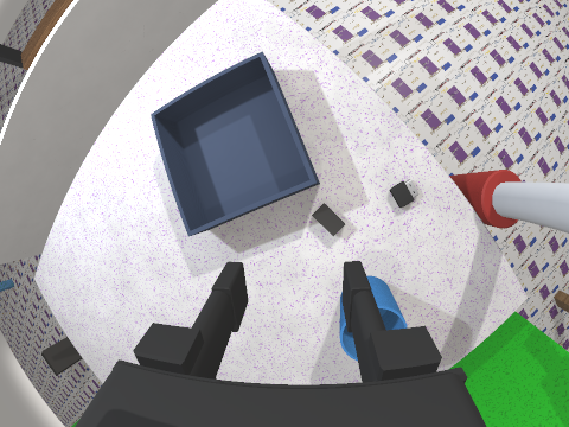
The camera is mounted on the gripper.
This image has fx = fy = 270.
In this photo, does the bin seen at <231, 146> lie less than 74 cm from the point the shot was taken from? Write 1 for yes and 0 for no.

1

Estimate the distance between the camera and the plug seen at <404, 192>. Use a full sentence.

The plug seen at <404, 192> has a depth from the camera of 34.6 cm.

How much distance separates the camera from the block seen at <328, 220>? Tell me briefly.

The depth of the block seen at <328, 220> is 36.4 cm.

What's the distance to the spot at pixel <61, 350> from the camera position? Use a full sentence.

In camera coordinates, the spot at pixel <61, 350> has a depth of 120.6 cm.

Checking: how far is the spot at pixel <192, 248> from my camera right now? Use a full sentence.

The z-distance from the camera to the spot at pixel <192, 248> is 43.0 cm.

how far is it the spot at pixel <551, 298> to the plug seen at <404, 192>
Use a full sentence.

The spot at pixel <551, 298> and the plug seen at <404, 192> are 145.1 cm apart.

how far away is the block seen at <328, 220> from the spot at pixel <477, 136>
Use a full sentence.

The 3D distance between the spot at pixel <477, 136> and the block seen at <328, 220> comes to 102.1 cm.

